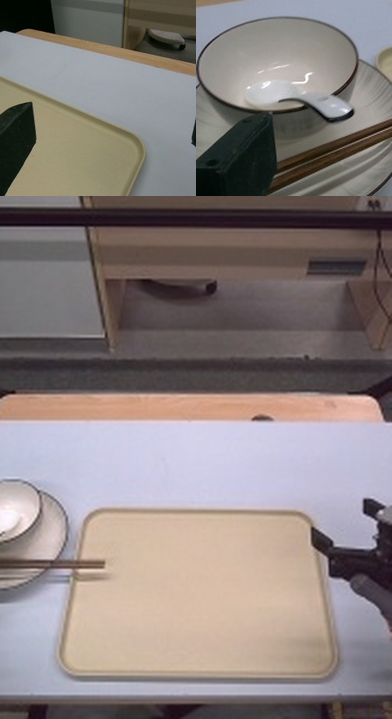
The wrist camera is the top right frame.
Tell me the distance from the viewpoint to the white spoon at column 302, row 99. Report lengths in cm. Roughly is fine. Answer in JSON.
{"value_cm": 15}
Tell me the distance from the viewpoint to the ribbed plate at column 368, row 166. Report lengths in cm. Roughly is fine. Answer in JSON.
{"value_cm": 20}
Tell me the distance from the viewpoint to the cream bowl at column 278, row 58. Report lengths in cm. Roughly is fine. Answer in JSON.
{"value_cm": 24}
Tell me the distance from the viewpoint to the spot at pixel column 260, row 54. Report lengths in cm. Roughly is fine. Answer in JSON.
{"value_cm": 24}
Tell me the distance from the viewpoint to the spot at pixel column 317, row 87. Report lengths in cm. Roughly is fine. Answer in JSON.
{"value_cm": 24}
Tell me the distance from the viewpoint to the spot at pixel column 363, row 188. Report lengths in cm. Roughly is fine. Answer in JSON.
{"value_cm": 17}
